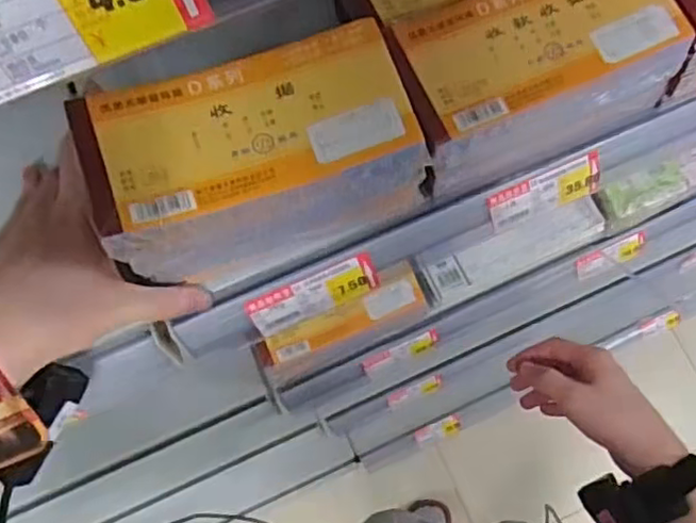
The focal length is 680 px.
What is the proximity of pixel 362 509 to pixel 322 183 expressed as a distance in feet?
3.359

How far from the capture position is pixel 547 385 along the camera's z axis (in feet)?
1.688

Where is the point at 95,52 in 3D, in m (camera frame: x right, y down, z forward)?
(-0.068, -0.057, 0.205)

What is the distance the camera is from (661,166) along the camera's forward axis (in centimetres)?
68.5

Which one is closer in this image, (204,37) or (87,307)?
(87,307)

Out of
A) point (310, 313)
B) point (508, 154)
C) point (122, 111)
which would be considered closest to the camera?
point (122, 111)

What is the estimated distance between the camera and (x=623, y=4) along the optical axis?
400 mm

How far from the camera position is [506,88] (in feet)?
1.288

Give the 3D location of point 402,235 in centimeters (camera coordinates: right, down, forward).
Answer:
(3.9, -1.7, 47.0)

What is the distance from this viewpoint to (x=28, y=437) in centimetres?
22.1

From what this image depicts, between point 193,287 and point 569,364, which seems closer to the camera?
point 193,287

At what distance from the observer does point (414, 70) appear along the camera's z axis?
39.9 cm

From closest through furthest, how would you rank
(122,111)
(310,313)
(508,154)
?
(122,111) < (508,154) < (310,313)

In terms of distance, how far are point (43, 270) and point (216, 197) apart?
10.2cm

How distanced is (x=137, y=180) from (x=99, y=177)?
0.018m

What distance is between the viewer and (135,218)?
1.195 feet

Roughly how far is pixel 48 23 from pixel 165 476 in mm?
860

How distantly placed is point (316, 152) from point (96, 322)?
160 millimetres

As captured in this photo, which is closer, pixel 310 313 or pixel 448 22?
pixel 448 22

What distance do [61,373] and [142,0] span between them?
286 millimetres

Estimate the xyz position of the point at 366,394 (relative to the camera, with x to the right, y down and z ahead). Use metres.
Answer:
(0.031, 0.198, 1.007)

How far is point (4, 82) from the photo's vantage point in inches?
7.95

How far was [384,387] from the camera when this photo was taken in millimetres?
1001
